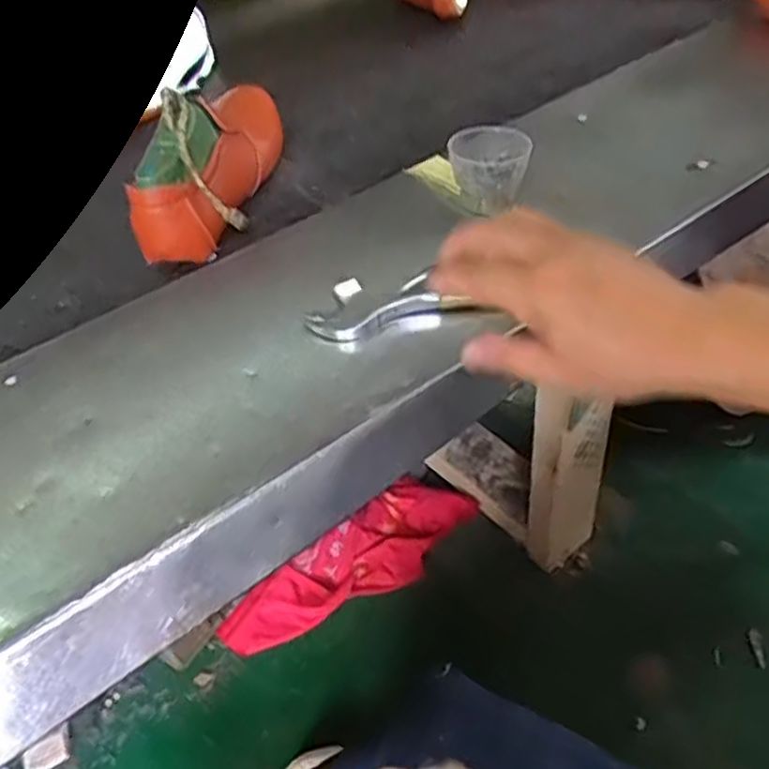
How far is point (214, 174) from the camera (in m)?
0.653
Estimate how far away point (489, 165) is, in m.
0.572
